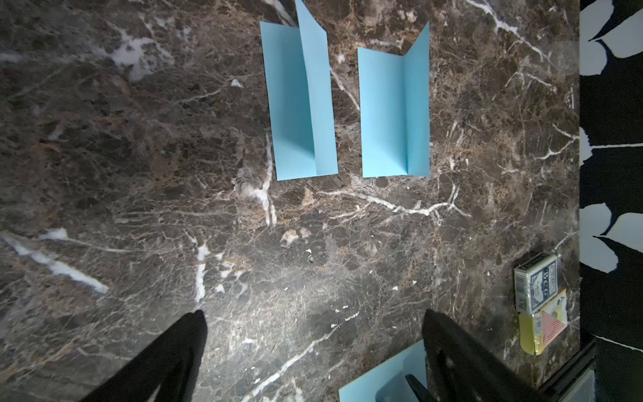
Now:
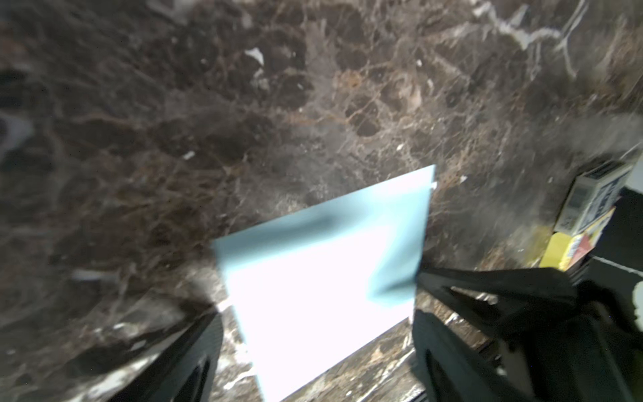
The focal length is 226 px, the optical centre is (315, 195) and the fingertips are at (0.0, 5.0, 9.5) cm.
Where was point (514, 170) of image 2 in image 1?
[452, 272]
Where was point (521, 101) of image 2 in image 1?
[437, 236]
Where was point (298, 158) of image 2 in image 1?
[324, 284]
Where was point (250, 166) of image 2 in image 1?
[306, 289]
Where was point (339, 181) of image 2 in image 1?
[343, 292]
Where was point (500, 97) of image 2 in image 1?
[422, 238]
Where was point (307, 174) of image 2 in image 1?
[328, 290]
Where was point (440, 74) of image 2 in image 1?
[384, 237]
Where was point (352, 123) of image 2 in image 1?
[346, 265]
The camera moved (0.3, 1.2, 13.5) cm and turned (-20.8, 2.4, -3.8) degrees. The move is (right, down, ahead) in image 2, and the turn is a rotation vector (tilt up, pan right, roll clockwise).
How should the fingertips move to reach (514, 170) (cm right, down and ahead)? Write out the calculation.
Same point in image 1: (452, 272)
Lens distortion: small
Corrected for the turn = (452, 272) rotated by (20.8, -2.4, 3.8) degrees = (430, 194)
Parallax in x = 430 - 514 = -84 px
Pixels from centre = 430 - 315 = 115 px
Depth = (focal length * move right - pixels from centre * move ahead) / parallax = (226 * 0.3 - 115 * 13.5) / (-84) = (67.8 - 1552.5) / (-84) = -1484.7 / (-84) = 17.7 cm
Right of the camera: about 15.7 cm
Down from the camera: about -1.8 cm
From the fingertips = (right, down, depth) - fingertips = (15.7, -1.8, 17.7) - (0.0, 5.0, 9.5) = (15.7, -6.8, 8.2) cm
Is that point where the fingertips would close? no
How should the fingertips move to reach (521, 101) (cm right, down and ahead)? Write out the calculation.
Same point in image 1: (437, 236)
Lens distortion: small
Corrected for the turn = (437, 236) rotated by (20.8, -2.4, 3.8) degrees = (424, 161)
Parallax in x = 424 - 521 = -97 px
Pixels from centre = 424 - 315 = 109 px
Depth = (focal length * move right - pixels from centre * move ahead) / parallax = (226 * 0.3 - 109 * 13.5) / (-97) = (67.8 - 1471.5) / (-97) = -1403.7 / (-97) = 14.5 cm
Right of the camera: about 13.3 cm
Down from the camera: about -5.6 cm
From the fingertips = (right, down, depth) - fingertips = (13.3, -5.6, 14.5) - (0.0, 5.0, 9.5) = (13.3, -10.6, 5.0) cm
Is that point where the fingertips would close? no
